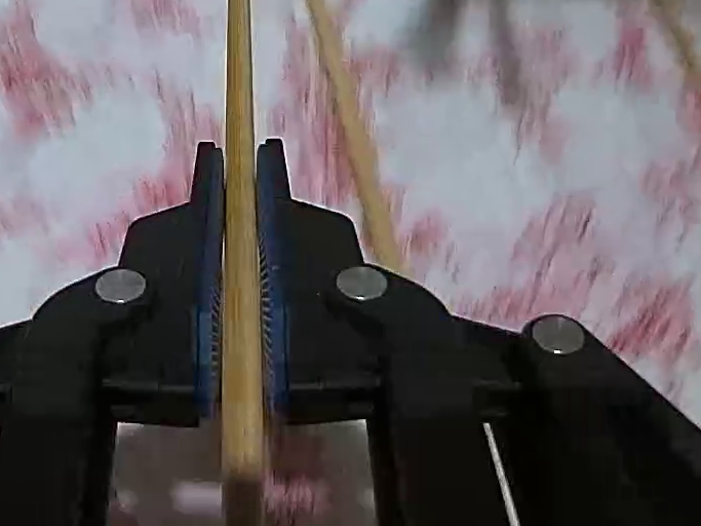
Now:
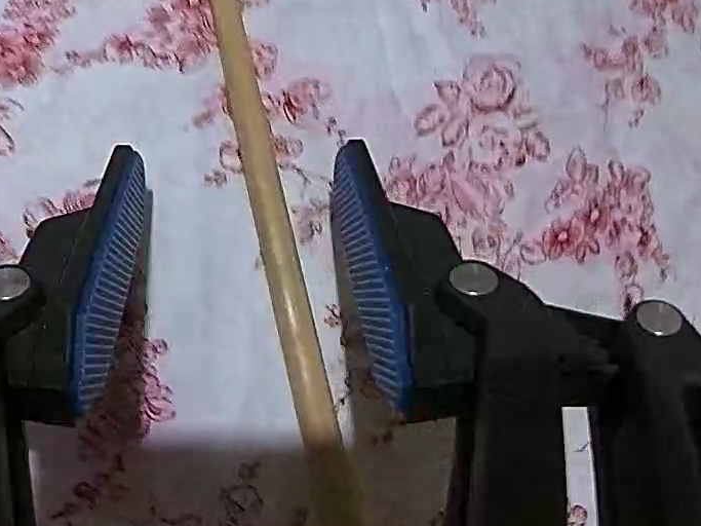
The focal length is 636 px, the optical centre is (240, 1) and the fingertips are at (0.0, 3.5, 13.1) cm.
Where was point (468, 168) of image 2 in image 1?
[553, 288]
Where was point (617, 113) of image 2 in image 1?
[668, 232]
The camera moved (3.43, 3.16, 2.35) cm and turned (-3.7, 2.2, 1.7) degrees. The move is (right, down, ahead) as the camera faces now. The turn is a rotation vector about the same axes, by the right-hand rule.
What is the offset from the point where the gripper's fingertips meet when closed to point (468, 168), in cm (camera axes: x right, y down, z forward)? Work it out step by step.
In image 1: (553, 288)
Lens distortion: too large to triangulate
Depth by eye ≈ 14.5 cm
Right of the camera ≈ 5.6 cm
Down from the camera ≈ 4.1 cm
Offset = (right, down, depth) - fingertips = (5.6, 4.1, 14.5) - (0.0, 3.5, 13.1) = (5.6, 0.6, 1.4) cm
Between the fingers? no
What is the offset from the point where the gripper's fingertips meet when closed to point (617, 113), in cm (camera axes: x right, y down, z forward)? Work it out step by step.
In image 1: (668, 232)
Lens distortion: too large to triangulate
Depth by eye ≈ 16.0 cm
Right of the camera ≈ 11.0 cm
Down from the camera ≈ 3.3 cm
Offset = (right, down, depth) - fingertips = (11.0, 3.3, 16.0) - (0.0, 3.5, 13.1) = (11.0, -0.2, 2.9) cm
Between the fingers? no
